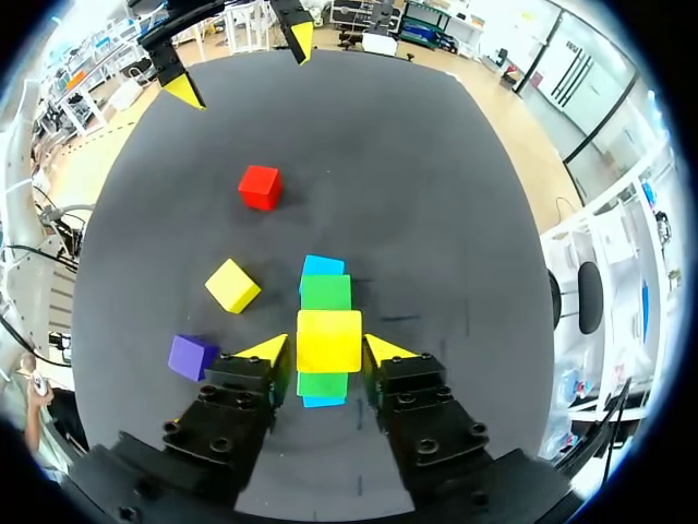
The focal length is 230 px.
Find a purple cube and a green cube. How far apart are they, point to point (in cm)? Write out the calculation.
Purple cube: pixel (192, 355), depth ≈ 13.9 cm
Green cube: pixel (323, 292), depth ≈ 13.6 cm
Gap in the image plane ≈ 11.5 cm
Depth gap = 13.9 - 13.6 = 0.3 cm
Straight-line distance = sqrt(gap in the image plane^2 + depth gap^2) = sqrt(11.5^2 + 0.3^2) = 11.5 cm
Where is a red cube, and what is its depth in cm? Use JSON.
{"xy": [260, 186], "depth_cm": 19.3}
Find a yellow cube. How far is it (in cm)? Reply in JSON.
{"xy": [229, 284], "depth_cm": 16.2}
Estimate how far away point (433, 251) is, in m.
0.220
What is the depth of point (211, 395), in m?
0.060
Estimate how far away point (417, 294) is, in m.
0.203
